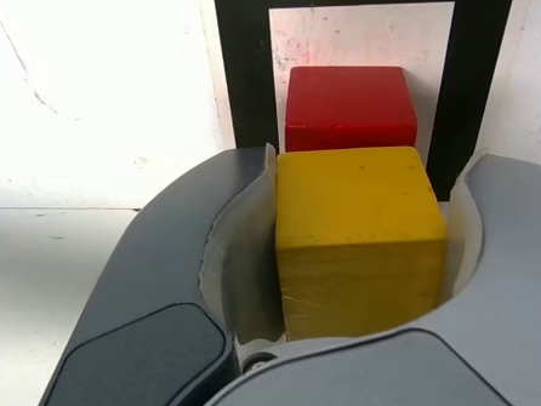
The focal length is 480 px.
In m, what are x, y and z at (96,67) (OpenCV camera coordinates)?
(-0.066, -0.051, 0.178)

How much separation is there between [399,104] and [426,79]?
0.100 feet

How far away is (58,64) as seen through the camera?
179 millimetres

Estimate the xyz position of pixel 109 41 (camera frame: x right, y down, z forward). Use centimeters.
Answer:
(-5.8, -5.8, 17.1)

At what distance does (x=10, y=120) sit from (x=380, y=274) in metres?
0.168

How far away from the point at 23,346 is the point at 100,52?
241 mm

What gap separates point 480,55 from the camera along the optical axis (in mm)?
163

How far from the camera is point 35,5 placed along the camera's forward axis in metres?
0.163

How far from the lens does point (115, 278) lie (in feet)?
0.270

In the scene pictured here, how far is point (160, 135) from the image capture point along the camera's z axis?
0.197 m

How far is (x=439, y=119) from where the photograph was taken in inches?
7.15

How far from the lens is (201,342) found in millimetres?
70

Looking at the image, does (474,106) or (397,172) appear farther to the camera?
(474,106)

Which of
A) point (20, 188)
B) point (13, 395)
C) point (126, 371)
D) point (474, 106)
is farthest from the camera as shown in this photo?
point (13, 395)

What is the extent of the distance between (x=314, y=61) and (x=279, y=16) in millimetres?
20

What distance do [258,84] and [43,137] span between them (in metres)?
0.098

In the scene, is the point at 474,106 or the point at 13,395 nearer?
the point at 474,106

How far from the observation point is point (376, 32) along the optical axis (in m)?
0.161

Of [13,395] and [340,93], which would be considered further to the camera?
[13,395]

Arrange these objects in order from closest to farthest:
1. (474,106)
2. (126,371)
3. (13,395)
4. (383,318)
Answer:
(126,371) < (383,318) < (474,106) < (13,395)

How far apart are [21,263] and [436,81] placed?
23.3cm

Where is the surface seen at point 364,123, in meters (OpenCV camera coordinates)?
(0.028, -0.024, 0.142)

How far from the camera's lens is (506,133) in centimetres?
18.4
